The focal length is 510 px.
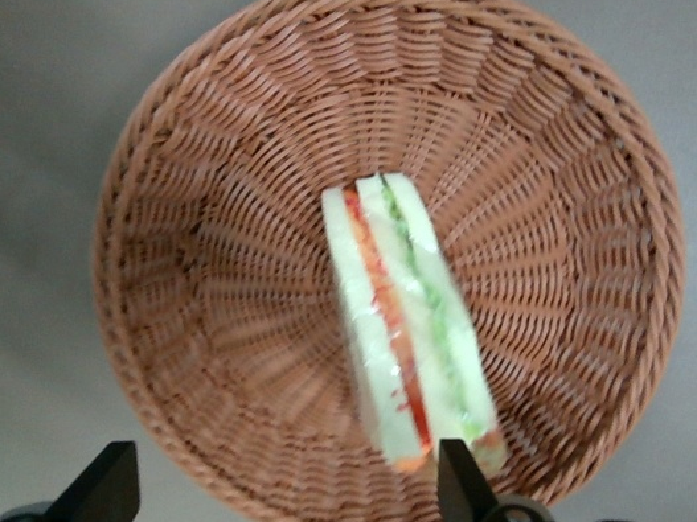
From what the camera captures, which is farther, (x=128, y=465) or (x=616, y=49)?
(x=616, y=49)

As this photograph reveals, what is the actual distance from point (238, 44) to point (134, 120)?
0.063 metres

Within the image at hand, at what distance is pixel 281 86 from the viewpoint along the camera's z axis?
0.269 m

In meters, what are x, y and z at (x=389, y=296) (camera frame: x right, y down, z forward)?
(0.018, 0.016, 0.223)

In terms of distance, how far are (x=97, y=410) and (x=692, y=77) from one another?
16.05 inches

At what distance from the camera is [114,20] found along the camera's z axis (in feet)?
0.953

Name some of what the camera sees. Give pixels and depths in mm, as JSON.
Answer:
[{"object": "round reddish-brown wicker basket", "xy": [217, 284], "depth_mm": 303}, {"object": "sandwich", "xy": [409, 331], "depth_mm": 211}]

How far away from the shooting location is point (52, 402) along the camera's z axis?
34.2 centimetres

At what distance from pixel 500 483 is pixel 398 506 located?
0.194 ft

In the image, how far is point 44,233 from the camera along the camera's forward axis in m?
0.319

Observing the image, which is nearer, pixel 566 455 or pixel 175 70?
pixel 175 70

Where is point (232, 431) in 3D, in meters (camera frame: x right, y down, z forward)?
(-0.069, 0.101, 0.300)

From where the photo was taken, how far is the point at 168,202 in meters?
0.278

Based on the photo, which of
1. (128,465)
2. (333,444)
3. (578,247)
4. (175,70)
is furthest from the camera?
(333,444)

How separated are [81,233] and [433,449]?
25.1cm

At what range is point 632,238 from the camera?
248 millimetres

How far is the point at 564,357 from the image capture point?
289mm

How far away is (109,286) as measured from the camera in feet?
0.869
